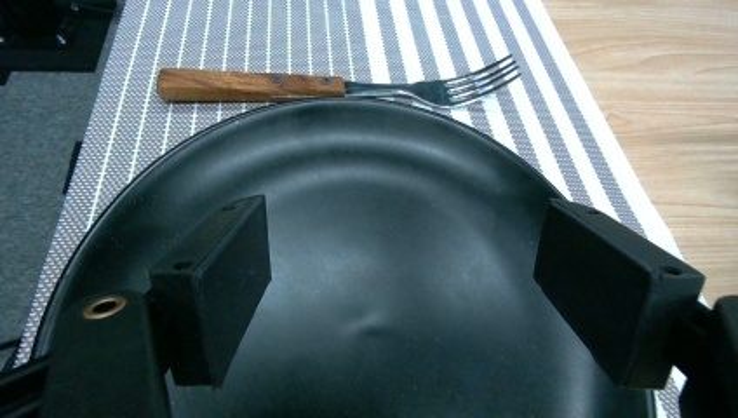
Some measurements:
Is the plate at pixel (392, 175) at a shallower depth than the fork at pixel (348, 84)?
Yes.

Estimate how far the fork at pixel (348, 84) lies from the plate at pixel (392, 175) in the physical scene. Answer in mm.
~69 mm.

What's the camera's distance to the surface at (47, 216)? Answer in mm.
~790 mm.

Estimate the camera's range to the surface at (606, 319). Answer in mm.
~78 mm.

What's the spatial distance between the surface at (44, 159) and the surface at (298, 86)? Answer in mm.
~952 mm.

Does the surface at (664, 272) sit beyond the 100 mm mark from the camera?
No.

